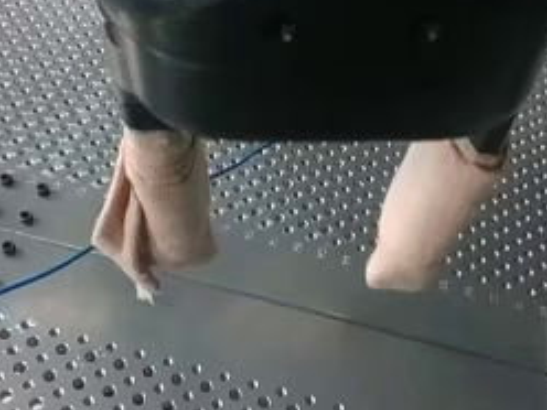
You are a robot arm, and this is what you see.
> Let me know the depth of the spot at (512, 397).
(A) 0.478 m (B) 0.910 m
A
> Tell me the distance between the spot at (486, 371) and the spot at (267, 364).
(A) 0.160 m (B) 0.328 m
A
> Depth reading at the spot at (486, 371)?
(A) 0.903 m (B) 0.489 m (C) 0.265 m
B
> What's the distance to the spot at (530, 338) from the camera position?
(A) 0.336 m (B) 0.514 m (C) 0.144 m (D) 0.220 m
B
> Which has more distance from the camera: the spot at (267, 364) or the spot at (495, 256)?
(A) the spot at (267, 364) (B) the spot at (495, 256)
B
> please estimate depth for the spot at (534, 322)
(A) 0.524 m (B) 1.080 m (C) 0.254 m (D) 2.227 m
A
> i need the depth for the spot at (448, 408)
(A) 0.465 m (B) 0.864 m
A
